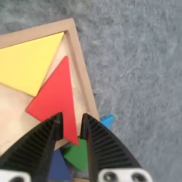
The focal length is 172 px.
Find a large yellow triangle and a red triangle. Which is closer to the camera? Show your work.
Large yellow triangle: at (17, 62), depth: about 15.5 cm
Red triangle: at (53, 102), depth: about 18.0 cm
Comparison: 15.5 < 18.0
Closer to the camera: large yellow triangle
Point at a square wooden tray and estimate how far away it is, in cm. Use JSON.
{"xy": [81, 68], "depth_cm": 19.4}
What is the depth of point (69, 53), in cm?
18.6
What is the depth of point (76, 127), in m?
0.197
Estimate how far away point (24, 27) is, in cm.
16.7
